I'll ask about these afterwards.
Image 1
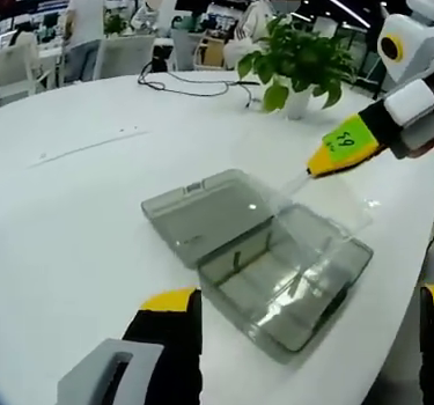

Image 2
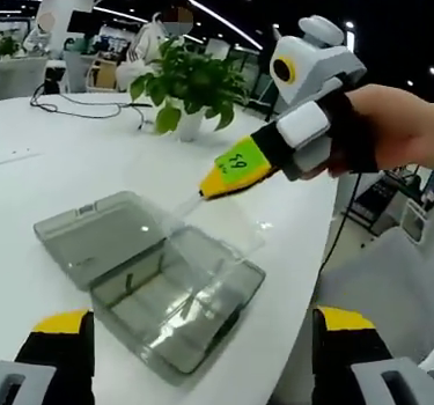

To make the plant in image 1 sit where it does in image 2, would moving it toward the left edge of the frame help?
Yes

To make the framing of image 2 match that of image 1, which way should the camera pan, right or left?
Left

